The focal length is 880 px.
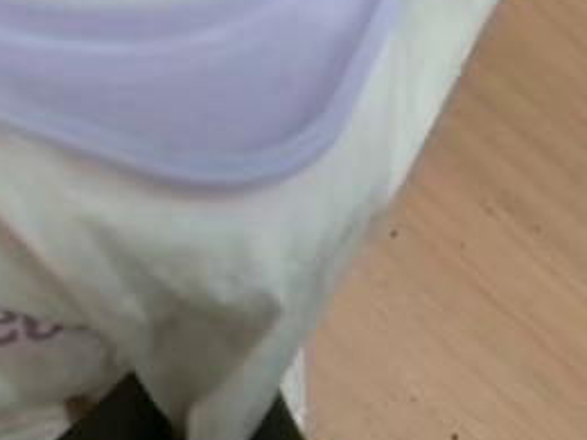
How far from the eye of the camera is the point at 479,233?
7.72 inches

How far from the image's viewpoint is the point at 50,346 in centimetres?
14.0

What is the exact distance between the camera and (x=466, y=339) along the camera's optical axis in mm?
180

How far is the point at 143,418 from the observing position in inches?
4.30

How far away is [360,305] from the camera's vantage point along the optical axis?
17.1 centimetres

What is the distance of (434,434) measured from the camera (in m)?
0.166

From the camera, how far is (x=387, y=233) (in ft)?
0.603

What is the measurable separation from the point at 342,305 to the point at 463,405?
0.032 meters

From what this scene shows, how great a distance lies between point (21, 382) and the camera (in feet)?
0.458

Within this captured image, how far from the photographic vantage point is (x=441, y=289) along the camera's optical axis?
18.4 cm

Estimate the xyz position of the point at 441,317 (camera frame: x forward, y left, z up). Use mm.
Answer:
(180, -30, -20)

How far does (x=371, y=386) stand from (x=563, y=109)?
10.7cm

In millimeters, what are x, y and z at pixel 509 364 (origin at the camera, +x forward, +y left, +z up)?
(183, -45, -30)

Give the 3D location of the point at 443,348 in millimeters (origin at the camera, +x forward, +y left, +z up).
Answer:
(177, -30, -26)
